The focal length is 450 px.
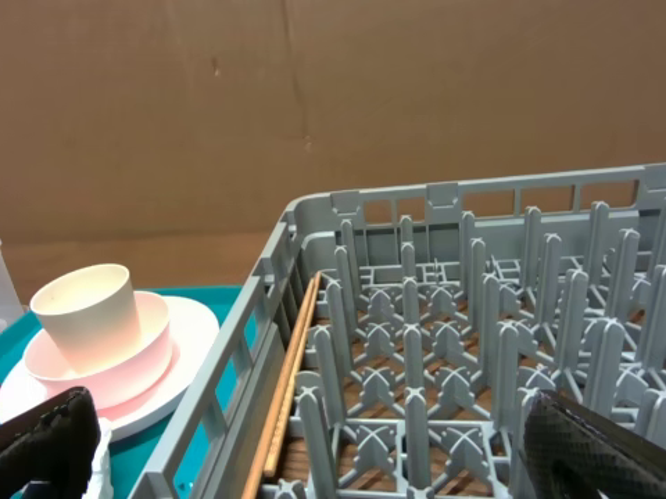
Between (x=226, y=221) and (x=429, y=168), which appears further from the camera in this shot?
(x=226, y=221)

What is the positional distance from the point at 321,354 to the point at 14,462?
0.228 m

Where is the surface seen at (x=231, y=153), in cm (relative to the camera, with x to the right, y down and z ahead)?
(-14.0, -13.2, 61.1)

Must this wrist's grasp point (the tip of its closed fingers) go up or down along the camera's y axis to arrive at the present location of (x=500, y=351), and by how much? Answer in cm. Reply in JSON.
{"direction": "down", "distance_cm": 2.5}

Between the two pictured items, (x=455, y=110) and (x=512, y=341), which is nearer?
(x=512, y=341)

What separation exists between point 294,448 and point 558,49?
48.9 cm

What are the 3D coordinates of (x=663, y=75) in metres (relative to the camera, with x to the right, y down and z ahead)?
(0.356, -0.188, 0.500)

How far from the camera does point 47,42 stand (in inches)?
22.84

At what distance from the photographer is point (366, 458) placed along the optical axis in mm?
276

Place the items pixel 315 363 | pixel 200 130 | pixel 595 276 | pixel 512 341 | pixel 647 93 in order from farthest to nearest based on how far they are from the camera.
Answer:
pixel 200 130, pixel 647 93, pixel 595 276, pixel 315 363, pixel 512 341

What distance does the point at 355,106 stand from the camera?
559 mm

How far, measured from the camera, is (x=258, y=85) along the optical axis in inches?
22.16

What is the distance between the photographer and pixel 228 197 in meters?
0.642

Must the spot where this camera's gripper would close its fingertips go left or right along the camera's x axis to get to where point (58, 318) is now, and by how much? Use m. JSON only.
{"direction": "left", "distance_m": 0.199}

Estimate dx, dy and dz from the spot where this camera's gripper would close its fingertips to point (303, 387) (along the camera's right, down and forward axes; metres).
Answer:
(-0.017, 0.068, 0.240)

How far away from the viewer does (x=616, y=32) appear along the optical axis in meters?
0.487

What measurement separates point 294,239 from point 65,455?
1.158 feet

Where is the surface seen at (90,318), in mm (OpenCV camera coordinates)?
(-182, 52, 327)

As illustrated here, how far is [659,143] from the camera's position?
531mm

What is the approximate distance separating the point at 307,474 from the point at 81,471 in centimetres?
22.0

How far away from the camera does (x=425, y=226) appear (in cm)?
45.5

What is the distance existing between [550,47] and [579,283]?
1.064 feet

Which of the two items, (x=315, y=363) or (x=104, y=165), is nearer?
(x=315, y=363)

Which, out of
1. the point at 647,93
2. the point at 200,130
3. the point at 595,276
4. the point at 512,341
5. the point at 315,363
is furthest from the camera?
the point at 200,130

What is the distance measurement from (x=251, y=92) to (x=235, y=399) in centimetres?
42.1

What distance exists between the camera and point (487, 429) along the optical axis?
11.14 inches

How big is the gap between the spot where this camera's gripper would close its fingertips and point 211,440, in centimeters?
17.1
